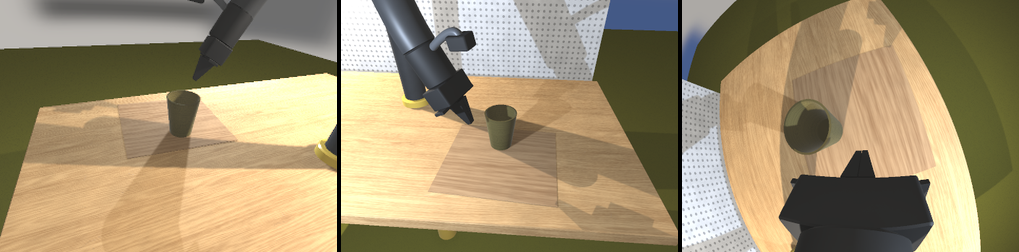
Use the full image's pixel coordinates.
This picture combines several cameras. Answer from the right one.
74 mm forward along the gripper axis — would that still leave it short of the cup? Yes
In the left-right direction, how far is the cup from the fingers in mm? left 97
